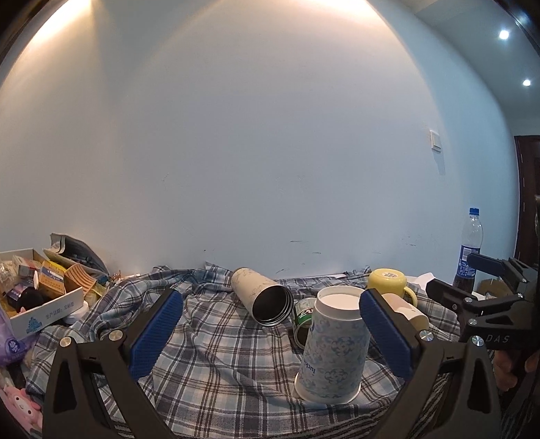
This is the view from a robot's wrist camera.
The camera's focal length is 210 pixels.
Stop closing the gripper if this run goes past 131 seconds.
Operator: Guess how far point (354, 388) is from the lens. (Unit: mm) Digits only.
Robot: 174
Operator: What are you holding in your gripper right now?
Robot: Nothing
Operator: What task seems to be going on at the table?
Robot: Picking up or arranging cups
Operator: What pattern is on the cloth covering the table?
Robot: Dark and white plaid
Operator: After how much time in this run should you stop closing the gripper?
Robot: 131 seconds
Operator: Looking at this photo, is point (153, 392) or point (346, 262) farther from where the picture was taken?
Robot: point (346, 262)
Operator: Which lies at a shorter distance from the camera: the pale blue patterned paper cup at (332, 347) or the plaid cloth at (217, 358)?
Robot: pale blue patterned paper cup
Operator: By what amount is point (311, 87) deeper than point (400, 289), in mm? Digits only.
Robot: 231
